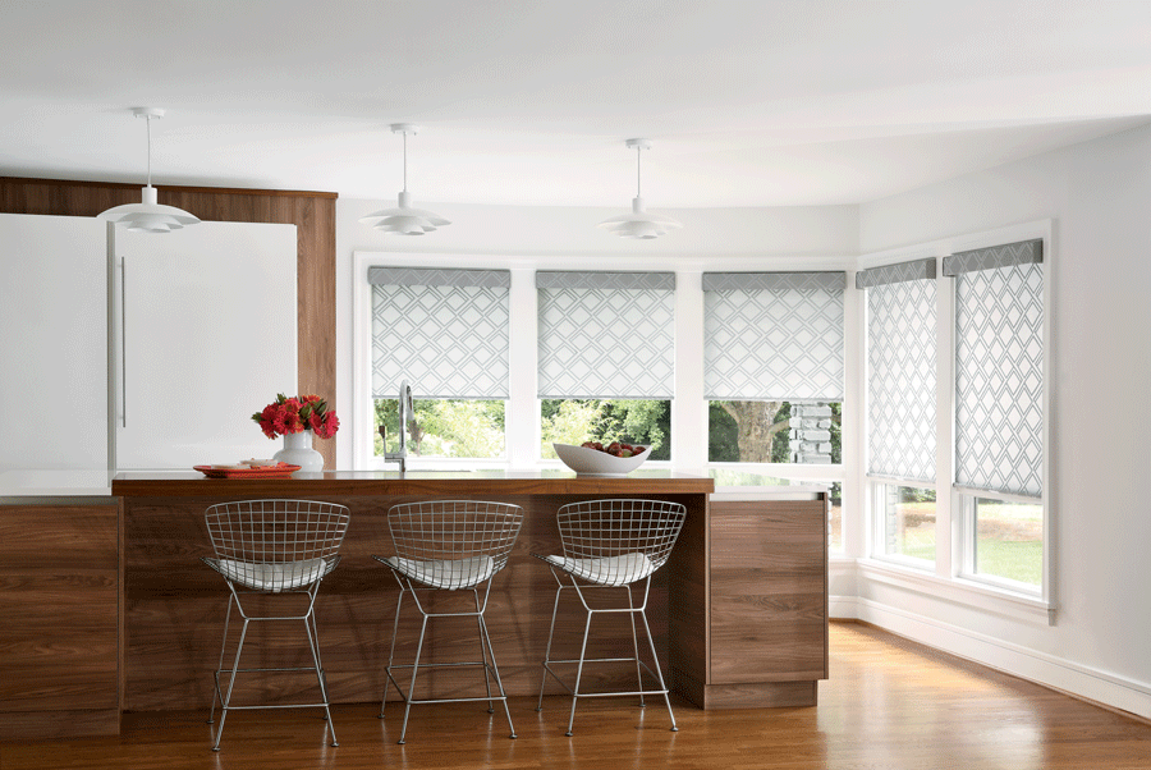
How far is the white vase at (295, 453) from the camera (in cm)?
457.0
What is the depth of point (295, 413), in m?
4.531
